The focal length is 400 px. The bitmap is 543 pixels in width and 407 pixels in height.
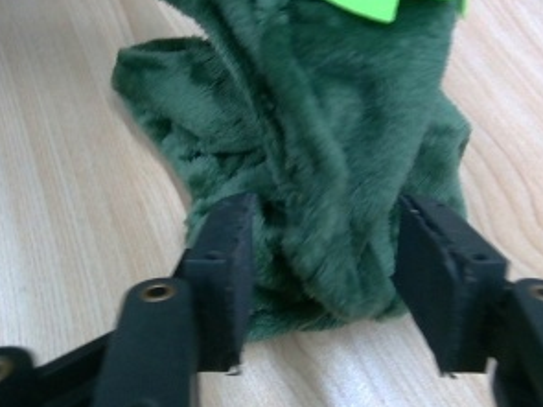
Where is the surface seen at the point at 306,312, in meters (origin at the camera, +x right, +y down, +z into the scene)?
(0.013, 0.040, 0.149)

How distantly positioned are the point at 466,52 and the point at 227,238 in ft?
0.722

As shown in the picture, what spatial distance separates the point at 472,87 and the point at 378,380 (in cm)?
16.8

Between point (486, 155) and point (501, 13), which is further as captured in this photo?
point (501, 13)

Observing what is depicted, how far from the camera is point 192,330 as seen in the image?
6.3 cm

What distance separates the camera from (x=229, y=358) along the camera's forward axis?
0.078 m

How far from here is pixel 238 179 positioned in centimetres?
16.1

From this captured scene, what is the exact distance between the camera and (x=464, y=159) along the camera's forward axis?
0.647 ft

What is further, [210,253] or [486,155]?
[486,155]

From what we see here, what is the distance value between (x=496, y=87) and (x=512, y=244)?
0.098 meters

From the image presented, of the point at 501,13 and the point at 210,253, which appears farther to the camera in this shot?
the point at 501,13

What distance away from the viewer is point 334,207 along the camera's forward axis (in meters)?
0.121

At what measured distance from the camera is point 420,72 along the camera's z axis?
4.61 inches

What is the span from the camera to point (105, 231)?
0.169 meters

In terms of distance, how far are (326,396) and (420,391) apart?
3.6cm

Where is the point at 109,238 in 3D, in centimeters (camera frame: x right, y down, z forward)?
(-6.6, 1.4, 16.8)

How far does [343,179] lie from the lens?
12.0cm

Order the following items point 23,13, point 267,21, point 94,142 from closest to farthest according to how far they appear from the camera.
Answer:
point 267,21 → point 94,142 → point 23,13

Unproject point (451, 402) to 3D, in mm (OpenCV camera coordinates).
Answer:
(67, 74, 146)

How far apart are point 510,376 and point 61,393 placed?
2.82 inches

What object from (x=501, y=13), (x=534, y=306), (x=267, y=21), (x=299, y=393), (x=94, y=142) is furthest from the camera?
(x=501, y=13)

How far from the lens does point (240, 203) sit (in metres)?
0.102

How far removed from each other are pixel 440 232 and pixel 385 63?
0.060 m
